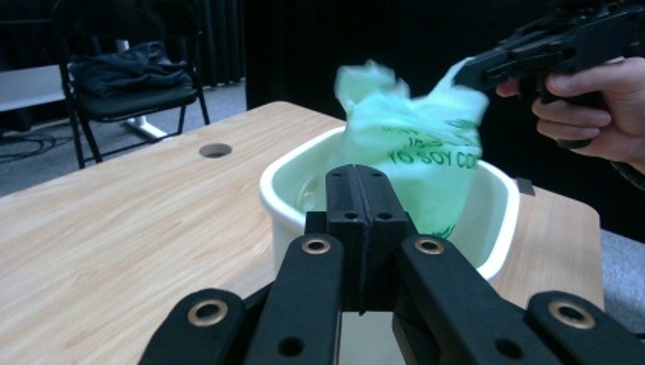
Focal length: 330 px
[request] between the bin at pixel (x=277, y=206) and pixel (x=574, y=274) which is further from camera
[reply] Pixel (x=574, y=274) is the more distant one.
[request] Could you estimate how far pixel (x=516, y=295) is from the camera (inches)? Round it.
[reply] It's roughly 13 in from the lens.
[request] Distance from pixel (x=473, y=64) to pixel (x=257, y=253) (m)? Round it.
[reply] roughly 0.26 m
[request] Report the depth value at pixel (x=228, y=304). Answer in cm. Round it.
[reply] About 6 cm.
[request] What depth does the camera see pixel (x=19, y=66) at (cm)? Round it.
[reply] Roughly 161 cm from the viewpoint.
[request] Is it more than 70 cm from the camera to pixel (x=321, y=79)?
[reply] Yes
